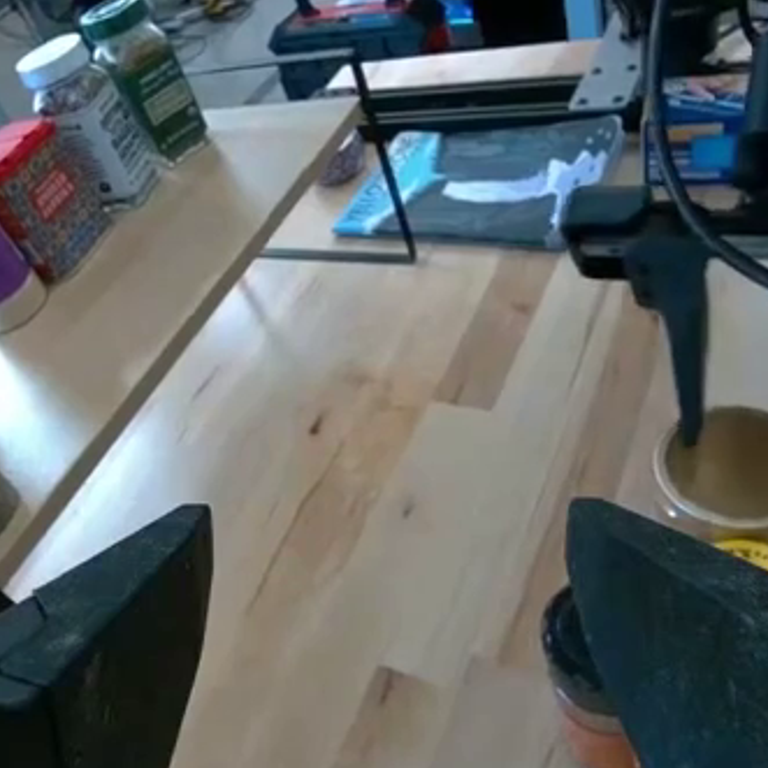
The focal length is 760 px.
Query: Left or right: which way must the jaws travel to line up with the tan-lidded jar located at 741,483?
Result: Going by the photo, right.
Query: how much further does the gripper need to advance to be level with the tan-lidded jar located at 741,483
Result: About 159 millimetres.
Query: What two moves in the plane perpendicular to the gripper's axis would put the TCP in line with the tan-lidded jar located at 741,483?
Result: Move 151 millimetres right and 68 millimetres down.
